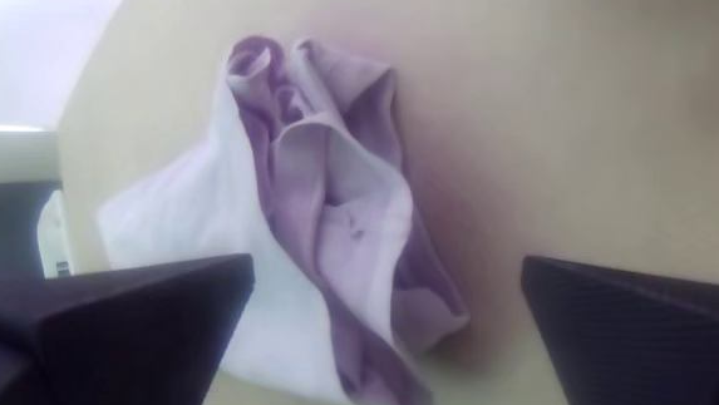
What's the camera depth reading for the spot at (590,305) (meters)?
The estimated depth of the spot at (590,305) from the camera is 0.075 m.
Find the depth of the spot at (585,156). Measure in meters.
The z-distance from the camera to the spot at (585,156) is 0.163 m.
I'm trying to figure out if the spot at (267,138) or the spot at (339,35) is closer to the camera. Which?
The spot at (267,138) and the spot at (339,35) differ in depth, and the closer of them is the spot at (267,138).
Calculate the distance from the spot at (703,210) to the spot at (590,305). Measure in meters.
The real-world distance between the spot at (703,210) and the spot at (590,305) is approximately 0.110 m.
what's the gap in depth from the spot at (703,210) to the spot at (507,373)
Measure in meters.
Relative to the spot at (703,210), the spot at (507,373) is further back by 0.064 m.
